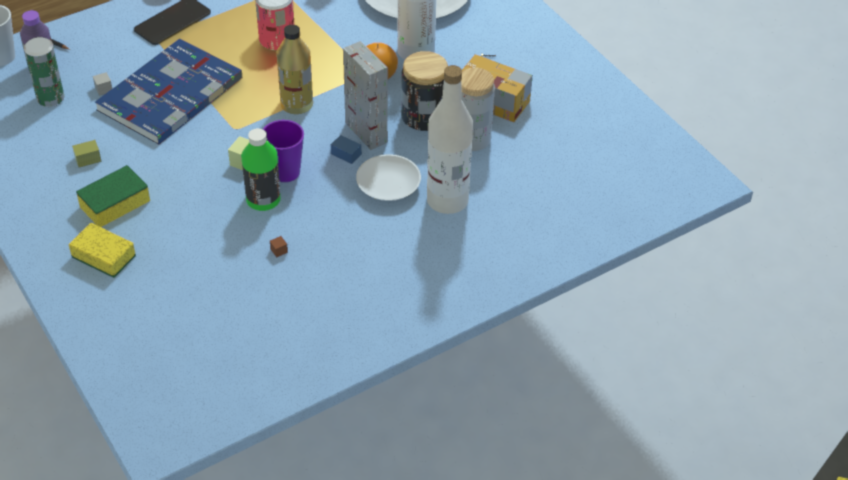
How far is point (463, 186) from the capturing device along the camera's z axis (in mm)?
2441

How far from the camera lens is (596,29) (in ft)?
12.94

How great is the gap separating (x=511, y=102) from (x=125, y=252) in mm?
773

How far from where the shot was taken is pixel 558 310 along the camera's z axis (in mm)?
3232

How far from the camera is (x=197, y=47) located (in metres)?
2.75

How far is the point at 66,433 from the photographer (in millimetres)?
2975

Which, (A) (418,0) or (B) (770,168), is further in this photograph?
(B) (770,168)

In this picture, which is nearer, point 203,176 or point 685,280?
point 203,176

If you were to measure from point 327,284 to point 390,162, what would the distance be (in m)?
0.30

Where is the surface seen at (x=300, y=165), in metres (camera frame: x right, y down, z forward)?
(-0.225, -0.136, 2.520)

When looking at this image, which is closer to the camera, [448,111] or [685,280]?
[448,111]

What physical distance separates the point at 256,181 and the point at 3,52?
2.163ft

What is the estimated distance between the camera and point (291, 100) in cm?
262.5

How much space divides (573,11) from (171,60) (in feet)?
5.28

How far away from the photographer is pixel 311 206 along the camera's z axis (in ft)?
8.15

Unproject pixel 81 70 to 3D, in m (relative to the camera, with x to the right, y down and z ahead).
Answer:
(-0.676, -0.334, 2.728)

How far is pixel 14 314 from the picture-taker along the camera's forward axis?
3.20 metres
